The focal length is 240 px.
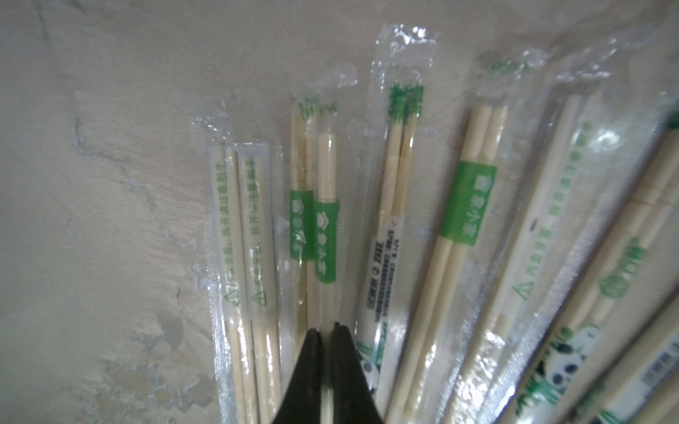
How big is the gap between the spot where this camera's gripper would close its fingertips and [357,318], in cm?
1.4

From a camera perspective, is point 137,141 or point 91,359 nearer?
point 137,141

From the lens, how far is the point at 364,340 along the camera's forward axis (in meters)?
0.101

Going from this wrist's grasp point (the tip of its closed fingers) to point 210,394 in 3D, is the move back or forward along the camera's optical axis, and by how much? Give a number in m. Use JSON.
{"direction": "forward", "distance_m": 0.027}

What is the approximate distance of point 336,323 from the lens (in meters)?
0.093

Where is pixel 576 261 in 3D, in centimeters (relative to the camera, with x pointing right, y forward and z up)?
(8.9, 8.6, -1.9)

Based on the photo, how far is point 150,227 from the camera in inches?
4.49

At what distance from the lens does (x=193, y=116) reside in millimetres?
102

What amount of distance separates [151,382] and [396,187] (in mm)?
160

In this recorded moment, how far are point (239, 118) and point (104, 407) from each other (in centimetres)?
17.4

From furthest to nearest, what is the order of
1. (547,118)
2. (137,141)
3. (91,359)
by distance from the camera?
(91,359), (137,141), (547,118)

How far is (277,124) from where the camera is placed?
0.097 meters

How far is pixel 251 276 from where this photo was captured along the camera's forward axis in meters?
0.108

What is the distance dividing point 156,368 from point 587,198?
0.205 metres

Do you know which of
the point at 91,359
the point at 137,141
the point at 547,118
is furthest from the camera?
the point at 91,359

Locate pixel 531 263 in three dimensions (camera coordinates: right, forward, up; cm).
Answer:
(7.4, 8.7, -2.0)

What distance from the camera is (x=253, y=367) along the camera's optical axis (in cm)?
11.6

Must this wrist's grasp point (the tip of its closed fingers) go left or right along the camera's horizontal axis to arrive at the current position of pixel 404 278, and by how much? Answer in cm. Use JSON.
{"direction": "right", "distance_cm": 3.0}

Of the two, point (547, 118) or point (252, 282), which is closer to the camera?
point (547, 118)

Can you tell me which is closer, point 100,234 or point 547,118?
point 547,118

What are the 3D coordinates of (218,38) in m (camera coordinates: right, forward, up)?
(-0.045, 0.095, 0.063)

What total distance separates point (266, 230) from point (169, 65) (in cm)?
7.7

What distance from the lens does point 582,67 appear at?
7.7cm

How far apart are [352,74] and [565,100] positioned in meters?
0.072

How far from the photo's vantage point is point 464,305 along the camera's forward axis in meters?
0.095

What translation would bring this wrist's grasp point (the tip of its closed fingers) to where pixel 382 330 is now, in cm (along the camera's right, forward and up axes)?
(2.2, 0.4, 0.2)

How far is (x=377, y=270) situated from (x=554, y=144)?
73 mm
